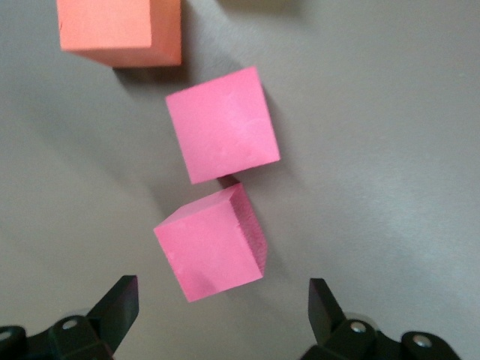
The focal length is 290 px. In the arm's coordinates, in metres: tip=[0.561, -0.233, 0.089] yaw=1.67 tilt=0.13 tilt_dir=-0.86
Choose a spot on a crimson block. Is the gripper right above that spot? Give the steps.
Crimson block: pixel (211, 251)
Going straight down, the gripper lands at: (233, 264)
Offset right in the picture: about -0.015 m
Offset up in the picture: about 0.009 m
Picture right, in the arm's axes = (cos(yaw), sin(yaw)) = (cos(1.67), sin(1.67)) = (-0.099, 0.995)
Picture up, in the arm's axes = (-sin(yaw), cos(yaw)) = (-0.995, -0.099)
Move = offset right * picture right + offset up * picture up = -0.015 * (-0.099, 0.995) + 0.009 * (-0.995, -0.099) = (-0.007, -0.016) m
Goal = tip + move = (0.561, -0.233) + (-0.007, -0.016) = (0.554, -0.249) m
Length of the move = sqrt((-0.007)^2 + (-0.016)^2) = 0.017 m
Lined up (within 0.02 m)? 0.017 < 0.02, so yes
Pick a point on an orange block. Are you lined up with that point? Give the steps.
Orange block: pixel (119, 29)
Going straight down, the gripper lands at: (233, 264)
Offset right in the picture: about -0.068 m
Offset up in the picture: about 0.155 m
Picture right, in the arm's axes = (cos(yaw), sin(yaw)) = (cos(1.67), sin(1.67)) = (-0.099, 0.995)
Picture up, in the arm's axes = (-sin(yaw), cos(yaw)) = (-0.995, -0.099)
Move = offset right * picture right + offset up * picture up = -0.068 * (-0.099, 0.995) + 0.155 * (-0.995, -0.099) = (-0.147, -0.083) m
Goal = tip + move = (0.561, -0.233) + (-0.147, -0.083) = (0.414, -0.316) m
Length of the move = sqrt((-0.147)^2 + (-0.083)^2) = 0.169 m
Lined up (within 0.02 m)? 0.169 >= 0.02, so no
